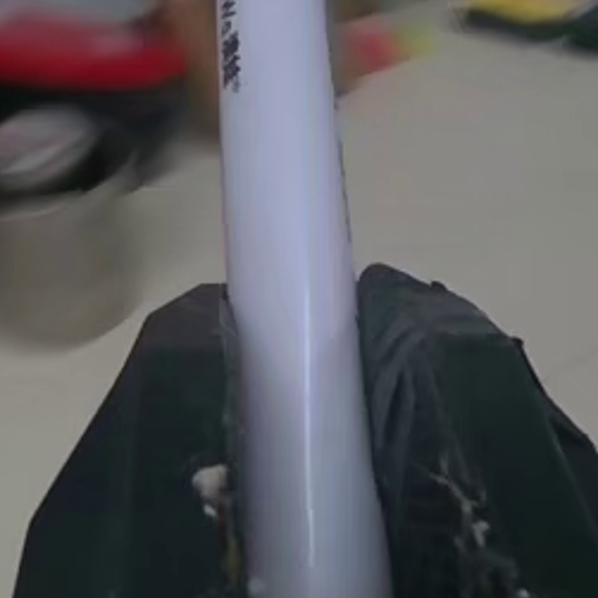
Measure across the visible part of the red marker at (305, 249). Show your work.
Physical size ≈ 1.3 cm
Opposite edges: (228, 253), (351, 247)
Apparent size = √((351 − 228)² + (253 − 247)²) = 123 px
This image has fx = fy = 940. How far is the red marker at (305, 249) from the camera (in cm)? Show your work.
Distance from the camera = focal length × physical size ÷ apparent size = 940 × 1.3 ÷ 123 = 9.9 cm
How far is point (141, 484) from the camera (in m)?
0.065
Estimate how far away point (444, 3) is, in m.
0.726
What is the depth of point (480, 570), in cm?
6.1
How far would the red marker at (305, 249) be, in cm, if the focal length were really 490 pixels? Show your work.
Distance from the camera = focal length × physical size ÷ apparent size = 490 × 1.3 ÷ 123 = 5.2 cm
